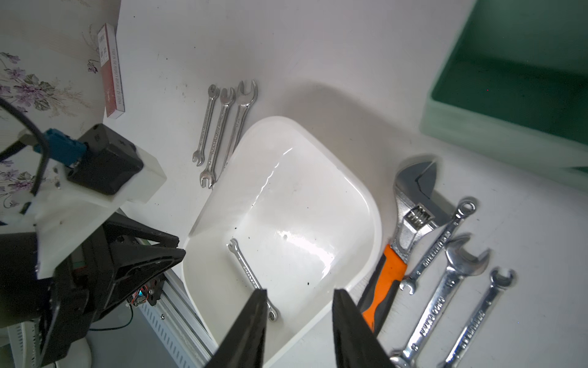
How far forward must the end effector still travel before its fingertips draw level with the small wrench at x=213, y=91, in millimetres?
About 274 millimetres
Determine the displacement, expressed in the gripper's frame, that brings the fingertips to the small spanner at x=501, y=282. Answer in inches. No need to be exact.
7 inches to the right, 2 inches down, 2 inches forward
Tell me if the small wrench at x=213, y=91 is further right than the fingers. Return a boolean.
False
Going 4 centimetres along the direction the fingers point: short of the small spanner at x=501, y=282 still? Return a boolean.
True
